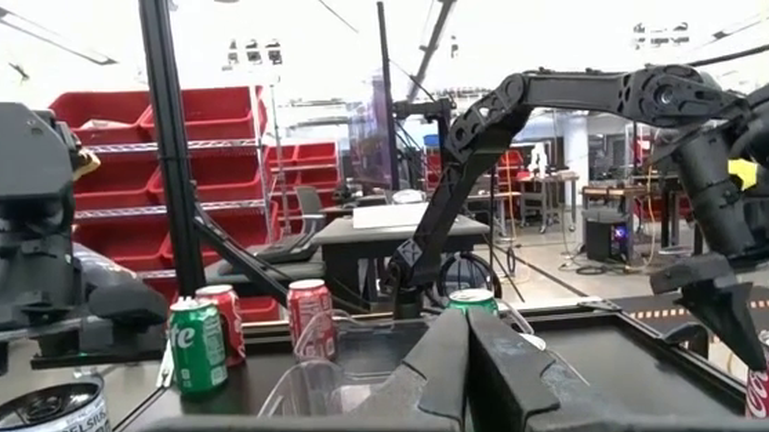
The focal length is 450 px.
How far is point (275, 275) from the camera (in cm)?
82.7
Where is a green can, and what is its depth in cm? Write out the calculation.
Pixel: (193, 331)
Edges: (189, 299), (205, 393)
Span in the image = √((205 - 189)² + (393 - 299)²) = 95 px
Real span ≈ 13.5 cm
Distance from the camera = focal length × real span / span in the image = 450 × 13.5 / 95 = 63.9 cm
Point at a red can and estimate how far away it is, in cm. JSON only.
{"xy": [217, 294], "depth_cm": 68.4}
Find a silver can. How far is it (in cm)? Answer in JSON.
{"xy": [46, 428], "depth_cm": 24.7}
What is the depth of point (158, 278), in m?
2.36
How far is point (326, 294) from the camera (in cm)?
69.9
